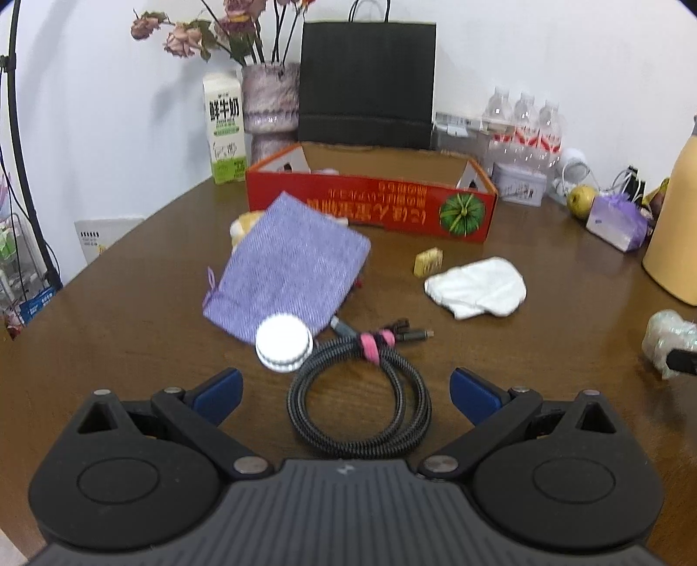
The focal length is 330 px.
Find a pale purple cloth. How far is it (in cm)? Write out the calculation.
Pixel: (299, 264)
Edge pixels: (236, 249), (337, 308)
Apparent size = √((337 − 236)² + (308 − 249)²) = 117 px
Real size ≈ 9.2 cm
Depth = focal length × real size / apparent size = 330 × 9.2 / 117 = 25.9 cm
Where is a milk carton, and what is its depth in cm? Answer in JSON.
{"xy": [221, 87], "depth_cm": 49.7}
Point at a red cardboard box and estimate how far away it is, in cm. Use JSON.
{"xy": [434, 193], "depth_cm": 36.6}
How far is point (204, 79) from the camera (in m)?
0.491
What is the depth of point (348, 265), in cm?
26.7
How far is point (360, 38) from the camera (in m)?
0.460
